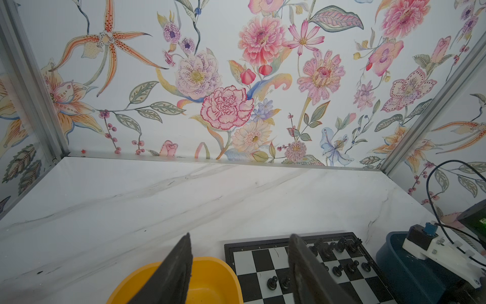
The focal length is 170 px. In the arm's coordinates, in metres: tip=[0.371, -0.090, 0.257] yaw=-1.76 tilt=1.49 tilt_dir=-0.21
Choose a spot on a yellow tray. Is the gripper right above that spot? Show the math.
Yellow tray: at (215, 287)
Going straight down, the gripper lands: below the picture
Offset right in the picture ~ 0.010 m
Offset up in the picture ~ 0.072 m
Picture right, in the arm's axes = (cos(yaw), sin(yaw)) = (cos(-1.76), sin(-1.76)) = (-0.188, -0.982)
Picture up, in the arm's axes = (-sin(yaw), cos(yaw)) = (0.982, -0.188)
Move = offset right * picture right + offset up * picture up = 0.010 * (-0.188, -0.982) + 0.072 * (0.982, -0.188) = (0.069, -0.023) m
New position = tip + move = (0.371, -0.090) + (0.069, -0.023) = (0.440, -0.113) m
Length of the move = sqrt(0.069**2 + (-0.023)**2) = 0.073 m
Lined up (within 0.02 m)? 0.073 >= 0.02, so no
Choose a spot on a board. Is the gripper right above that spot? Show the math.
Board: at (257, 260)
Going straight down, the gripper lands: below the picture
Offset right in the picture ~ 0.082 m
Offset up in the picture ~ 0.114 m
Picture right, in the arm's axes = (cos(yaw), sin(yaw)) = (cos(-1.76), sin(-1.76)) = (-0.188, -0.982)
Picture up, in the arm's axes = (-sin(yaw), cos(yaw)) = (0.982, -0.188)
Move = offset right * picture right + offset up * picture up = 0.082 * (-0.188, -0.982) + 0.114 * (0.982, -0.188) = (0.097, -0.102) m
New position = tip + move = (0.371, -0.090) + (0.097, -0.102) = (0.468, -0.192) m
Length of the move = sqrt(0.097**2 + (-0.102)**2) = 0.141 m
Lined up (within 0.02 m)? 0.141 >= 0.02, so no
